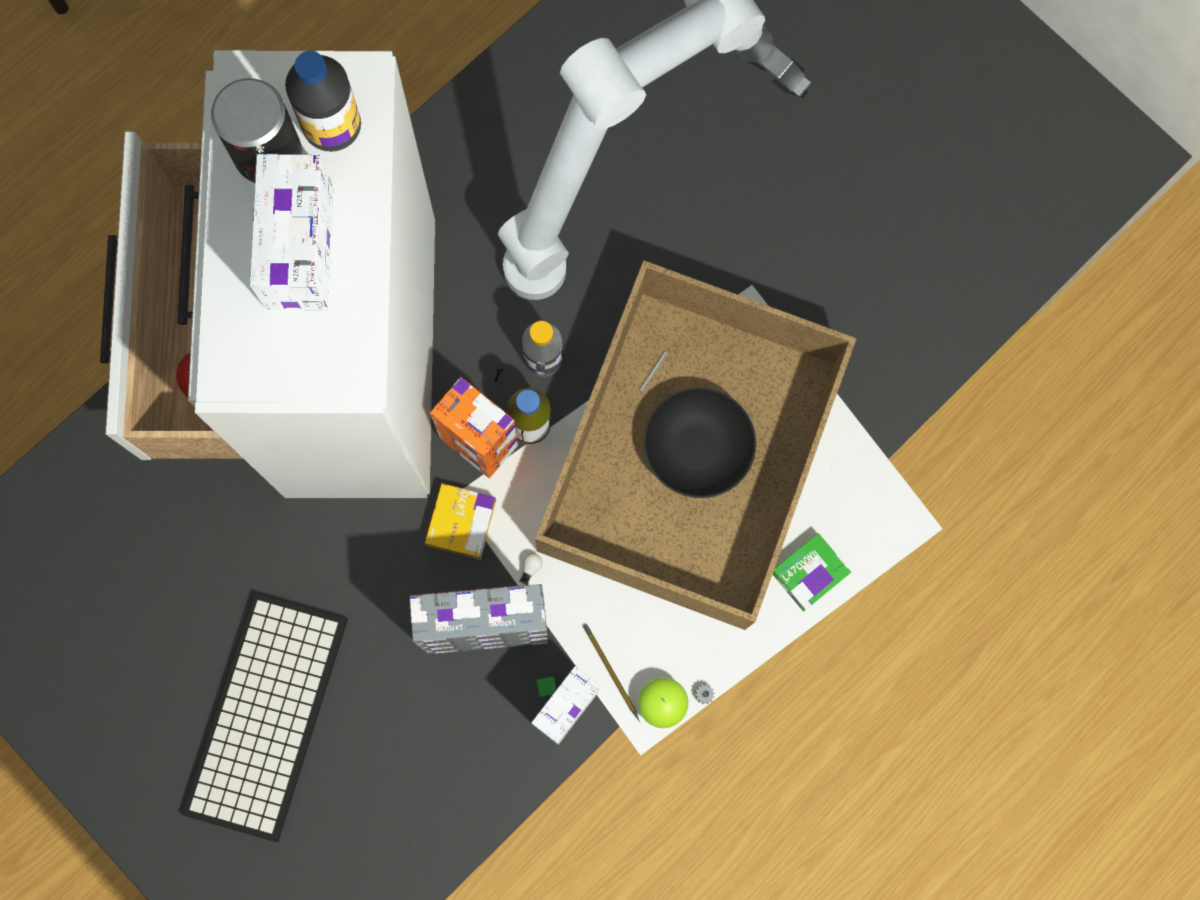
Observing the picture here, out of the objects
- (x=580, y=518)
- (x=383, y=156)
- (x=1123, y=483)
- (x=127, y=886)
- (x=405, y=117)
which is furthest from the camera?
(x=1123, y=483)

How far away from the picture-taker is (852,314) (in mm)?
2150

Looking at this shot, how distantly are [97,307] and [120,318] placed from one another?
120.6 centimetres

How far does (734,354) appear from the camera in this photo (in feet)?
6.99

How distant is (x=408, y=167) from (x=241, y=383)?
373 millimetres

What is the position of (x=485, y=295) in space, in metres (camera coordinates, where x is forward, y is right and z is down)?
(2.144, -0.161, -0.217)

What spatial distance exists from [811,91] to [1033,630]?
1161 millimetres

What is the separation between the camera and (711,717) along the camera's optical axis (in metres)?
2.78

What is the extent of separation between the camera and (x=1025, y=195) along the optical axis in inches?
86.26

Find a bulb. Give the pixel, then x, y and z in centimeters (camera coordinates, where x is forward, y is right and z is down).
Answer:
(530, 567), at (204.4, -9.3, 15.7)

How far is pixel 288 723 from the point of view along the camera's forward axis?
6.571 ft

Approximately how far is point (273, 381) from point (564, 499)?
23.29 inches

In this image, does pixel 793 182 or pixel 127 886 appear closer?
pixel 793 182

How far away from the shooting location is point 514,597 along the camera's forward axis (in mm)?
1848

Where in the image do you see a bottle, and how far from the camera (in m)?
(542, 349), 2.015 m

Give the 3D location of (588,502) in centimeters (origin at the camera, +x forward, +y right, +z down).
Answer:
(208.4, -1.6, 7.2)

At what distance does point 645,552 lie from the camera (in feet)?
6.80

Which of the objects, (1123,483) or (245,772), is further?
(1123,483)

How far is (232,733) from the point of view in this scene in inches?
78.69
